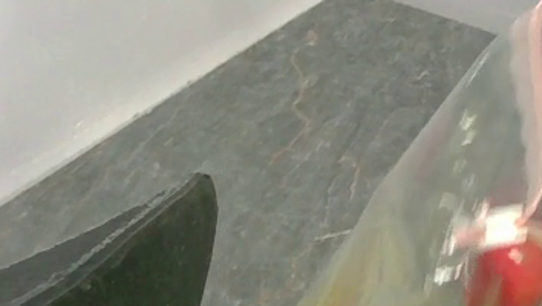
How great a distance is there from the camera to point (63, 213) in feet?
2.32

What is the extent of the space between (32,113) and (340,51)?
14.01 inches

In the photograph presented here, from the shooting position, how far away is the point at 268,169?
0.70 m

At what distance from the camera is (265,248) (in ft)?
2.06

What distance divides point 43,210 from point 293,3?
1.398 ft

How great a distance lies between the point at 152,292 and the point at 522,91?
0.467 feet

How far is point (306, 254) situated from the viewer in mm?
611

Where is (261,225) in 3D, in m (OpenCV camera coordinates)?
(-0.006, 0.068, 0.647)

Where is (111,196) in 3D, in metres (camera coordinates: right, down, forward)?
(-0.153, 0.042, 0.712)

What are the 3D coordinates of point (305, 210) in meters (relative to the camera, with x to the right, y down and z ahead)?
(0.036, 0.055, 0.652)

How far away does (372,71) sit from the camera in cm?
80.3

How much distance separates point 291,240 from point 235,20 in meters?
0.37

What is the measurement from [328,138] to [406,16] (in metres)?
0.27

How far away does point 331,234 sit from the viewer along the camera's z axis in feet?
2.04

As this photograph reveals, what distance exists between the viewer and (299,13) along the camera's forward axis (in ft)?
3.07

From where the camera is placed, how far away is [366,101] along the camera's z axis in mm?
763

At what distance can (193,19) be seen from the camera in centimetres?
83.8
